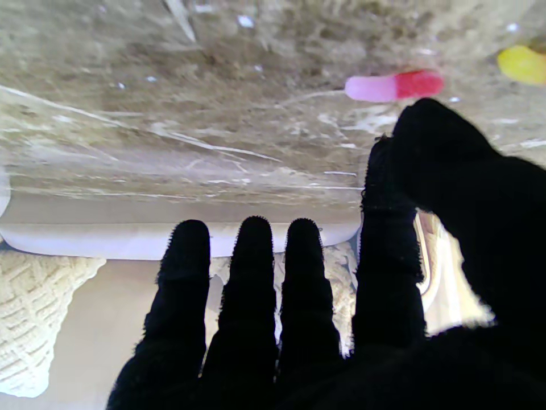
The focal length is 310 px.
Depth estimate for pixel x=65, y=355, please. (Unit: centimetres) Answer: 39.3cm.
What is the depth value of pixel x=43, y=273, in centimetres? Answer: 43.2cm.
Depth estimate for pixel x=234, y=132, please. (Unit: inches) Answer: 6.7in.
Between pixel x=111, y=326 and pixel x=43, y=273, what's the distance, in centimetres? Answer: 11.9cm.
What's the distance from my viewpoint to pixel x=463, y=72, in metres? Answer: 0.100m.
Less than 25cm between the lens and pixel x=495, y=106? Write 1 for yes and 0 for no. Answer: 1
